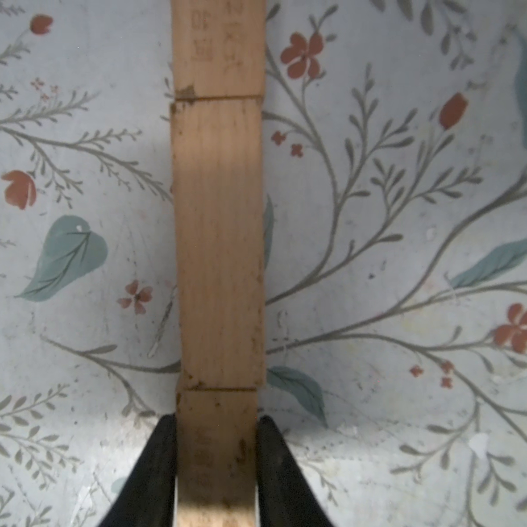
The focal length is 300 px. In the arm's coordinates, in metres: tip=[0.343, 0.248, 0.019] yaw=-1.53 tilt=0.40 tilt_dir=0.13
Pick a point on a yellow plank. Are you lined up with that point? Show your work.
Yellow plank: pixel (217, 28)
Where the gripper would land: (221, 434)
Gap right in the picture ≈ -0.002 m
Gap up in the picture ≈ 0.108 m
Picture right, in the arm's axes = (cos(yaw), sin(yaw)) = (cos(-1.53), sin(-1.53)) = (0.041, -0.999)
Picture up, in the arm's axes = (-sin(yaw), cos(yaw)) = (0.999, 0.041)
Move = gap right × picture right + gap up × picture up = -0.002 × (0.041, -0.999) + 0.108 × (0.999, 0.041) = (0.108, 0.006) m
New position = tip + move = (0.343, 0.248) + (0.108, 0.006) = (0.451, 0.254) m
Length of the move = √(0.108² + 0.006²) = 0.108 m
Lined up (within 0.02 m)? 0.108 ≥ 0.02, so no
